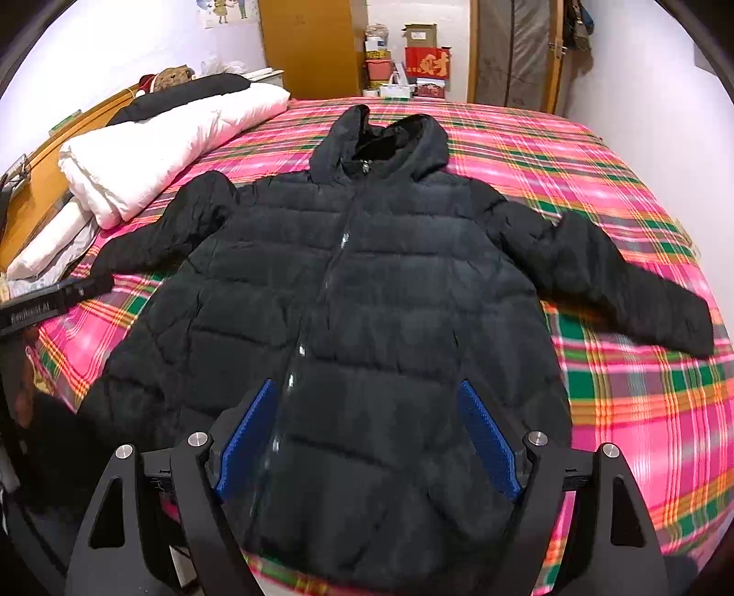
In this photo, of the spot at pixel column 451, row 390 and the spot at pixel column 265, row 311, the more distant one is the spot at pixel column 265, row 311.
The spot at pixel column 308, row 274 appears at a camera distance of 31.4 centimeters.
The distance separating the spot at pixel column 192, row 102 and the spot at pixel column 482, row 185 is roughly 94.0 centimeters.
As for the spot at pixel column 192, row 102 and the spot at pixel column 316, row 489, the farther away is the spot at pixel column 192, row 102.
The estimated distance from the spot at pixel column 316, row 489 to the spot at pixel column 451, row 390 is 13.1 centimeters.
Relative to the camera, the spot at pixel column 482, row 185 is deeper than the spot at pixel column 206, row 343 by 13.1 centimeters.
